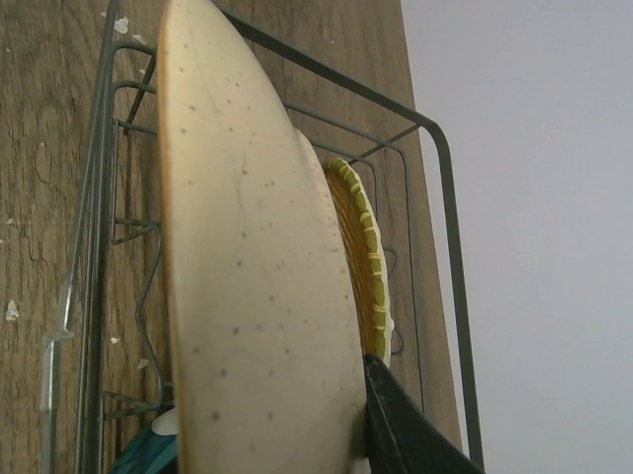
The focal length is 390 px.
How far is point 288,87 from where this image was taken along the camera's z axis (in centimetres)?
36.2

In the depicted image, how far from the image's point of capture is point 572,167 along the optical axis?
380 millimetres

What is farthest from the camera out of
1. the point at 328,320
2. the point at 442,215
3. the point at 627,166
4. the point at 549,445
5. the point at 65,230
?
the point at 442,215

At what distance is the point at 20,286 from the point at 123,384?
7.9 centimetres

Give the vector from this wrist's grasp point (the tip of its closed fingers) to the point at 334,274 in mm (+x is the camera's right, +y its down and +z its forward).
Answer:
(3, -27, -17)

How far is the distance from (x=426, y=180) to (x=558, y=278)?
0.636 ft

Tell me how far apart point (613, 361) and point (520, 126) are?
0.250m

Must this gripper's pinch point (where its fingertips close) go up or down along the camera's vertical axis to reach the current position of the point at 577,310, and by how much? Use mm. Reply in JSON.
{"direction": "down", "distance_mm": 38}

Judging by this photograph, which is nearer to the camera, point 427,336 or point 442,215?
point 427,336

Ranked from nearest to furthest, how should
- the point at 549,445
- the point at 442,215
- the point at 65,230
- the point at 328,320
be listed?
the point at 328,320, the point at 65,230, the point at 549,445, the point at 442,215

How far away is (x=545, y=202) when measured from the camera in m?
0.398

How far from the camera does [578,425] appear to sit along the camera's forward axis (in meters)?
0.372

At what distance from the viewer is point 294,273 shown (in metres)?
0.067

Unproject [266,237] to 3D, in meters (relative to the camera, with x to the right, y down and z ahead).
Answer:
(-0.008, 0.000, 0.063)

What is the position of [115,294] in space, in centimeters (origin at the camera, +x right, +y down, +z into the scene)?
(-12.2, 3.5, 23.4)

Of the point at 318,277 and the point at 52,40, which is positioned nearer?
the point at 318,277

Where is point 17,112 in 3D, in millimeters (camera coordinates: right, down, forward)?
(-167, -70, 214)

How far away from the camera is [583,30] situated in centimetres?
37.6

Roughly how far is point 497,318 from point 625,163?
19.6 centimetres

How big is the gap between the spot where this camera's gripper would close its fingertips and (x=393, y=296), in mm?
337

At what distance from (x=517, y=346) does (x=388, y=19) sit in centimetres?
43.6

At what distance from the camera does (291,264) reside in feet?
0.219

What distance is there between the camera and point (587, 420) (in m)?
0.366

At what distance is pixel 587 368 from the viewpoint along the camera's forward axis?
0.368 m

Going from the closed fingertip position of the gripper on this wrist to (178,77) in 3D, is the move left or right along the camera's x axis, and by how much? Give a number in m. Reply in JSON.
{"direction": "left", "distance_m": 0.023}

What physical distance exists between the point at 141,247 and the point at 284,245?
0.211 m
